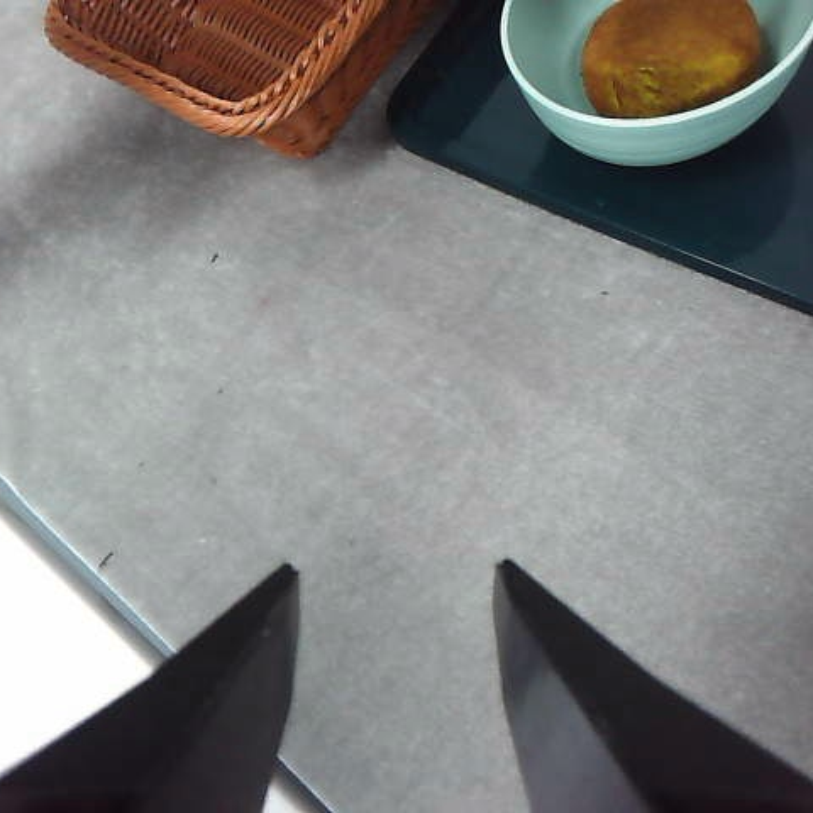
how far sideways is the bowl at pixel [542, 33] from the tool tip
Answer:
right by 6.4 cm
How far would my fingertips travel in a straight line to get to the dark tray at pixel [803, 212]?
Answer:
about 26.4 cm
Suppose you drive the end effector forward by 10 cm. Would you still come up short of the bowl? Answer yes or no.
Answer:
yes
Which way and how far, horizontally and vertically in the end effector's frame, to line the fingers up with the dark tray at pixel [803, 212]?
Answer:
right by 16.2 cm, up by 3.3 cm
